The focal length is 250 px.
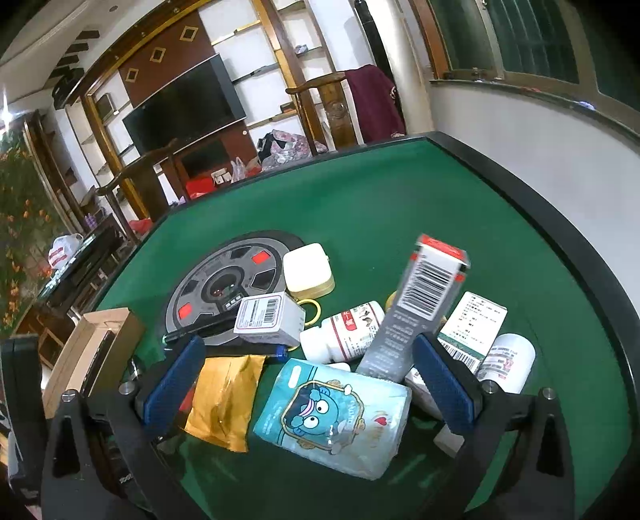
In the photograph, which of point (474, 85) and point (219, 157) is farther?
point (219, 157)

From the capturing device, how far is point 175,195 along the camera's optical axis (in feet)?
7.84

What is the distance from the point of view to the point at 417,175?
1.216 feet

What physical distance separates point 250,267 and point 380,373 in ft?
0.74

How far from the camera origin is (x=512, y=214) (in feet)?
0.74

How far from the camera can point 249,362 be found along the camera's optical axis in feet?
0.57

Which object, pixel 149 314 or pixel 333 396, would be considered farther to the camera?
pixel 149 314

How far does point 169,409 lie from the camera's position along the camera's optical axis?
0.07m

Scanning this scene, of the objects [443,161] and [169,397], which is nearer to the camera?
[169,397]

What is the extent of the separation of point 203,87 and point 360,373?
2.32 meters

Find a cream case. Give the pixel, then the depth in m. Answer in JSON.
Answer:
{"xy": [308, 268], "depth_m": 0.243}

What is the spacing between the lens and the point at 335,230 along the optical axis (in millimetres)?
318

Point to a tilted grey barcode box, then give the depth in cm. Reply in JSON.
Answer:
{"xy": [420, 312], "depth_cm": 10.9}

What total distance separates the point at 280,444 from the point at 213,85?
2309 millimetres

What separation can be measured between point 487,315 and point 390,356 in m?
0.07

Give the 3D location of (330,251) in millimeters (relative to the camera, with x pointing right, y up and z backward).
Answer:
(26, 14, -287)

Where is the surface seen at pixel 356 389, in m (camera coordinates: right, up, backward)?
(0.025, -0.065, -0.114)

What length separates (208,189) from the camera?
88.16 inches

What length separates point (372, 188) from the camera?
1.237ft

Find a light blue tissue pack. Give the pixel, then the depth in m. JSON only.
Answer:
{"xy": [331, 416], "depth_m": 0.107}
